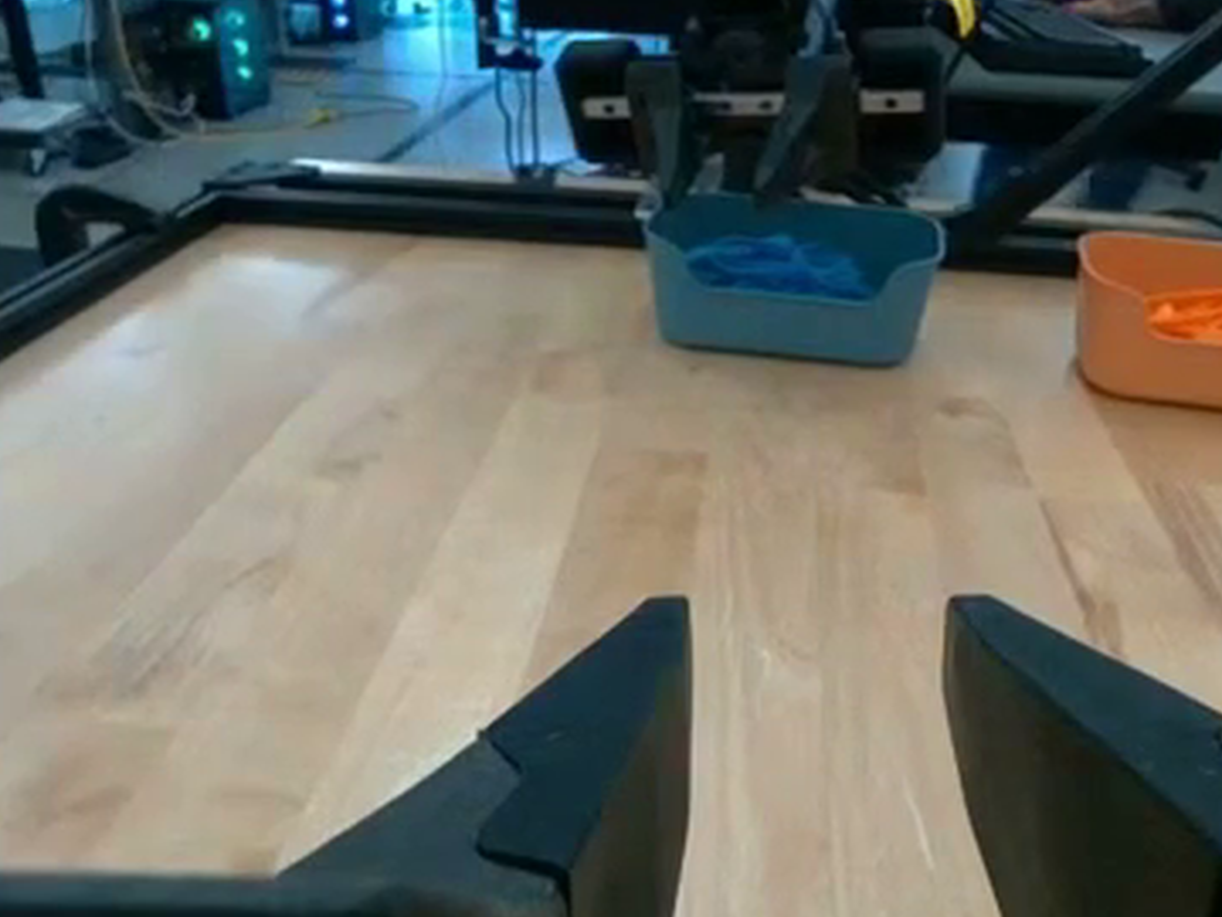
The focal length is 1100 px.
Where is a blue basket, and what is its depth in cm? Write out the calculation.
Pixel: (728, 320)
Endpoints: (653, 267), (927, 290)
Size in pixels = √((927 − 653)² + (290 − 267)²) = 275 px
Real size ≈ 14.0 cm
Distance = focal length × real size ÷ size in pixels = 1100 × 14.0 ÷ 275 = 56.0 cm
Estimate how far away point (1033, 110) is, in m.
1.025
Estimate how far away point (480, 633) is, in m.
0.363
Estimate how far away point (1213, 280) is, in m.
0.597
